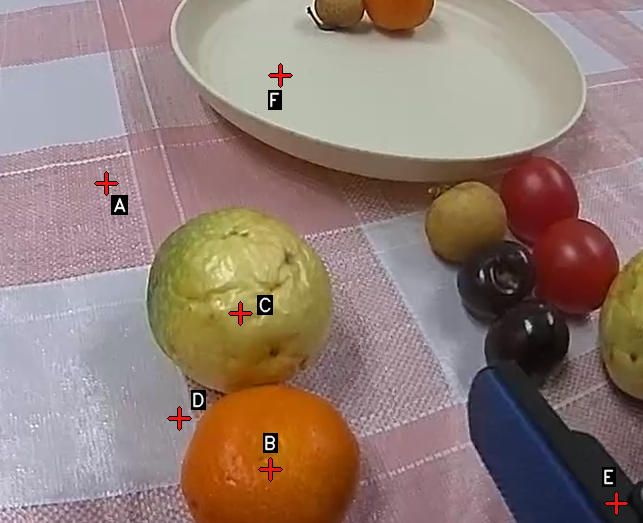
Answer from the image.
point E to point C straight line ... 0.090 m.
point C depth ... 0.138 m.
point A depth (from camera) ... 0.220 m.
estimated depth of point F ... 0.276 m.
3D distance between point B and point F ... 0.200 m.
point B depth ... 0.124 m.
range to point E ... 0.077 m.
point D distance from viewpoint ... 0.161 m.
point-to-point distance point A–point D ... 0.103 m.
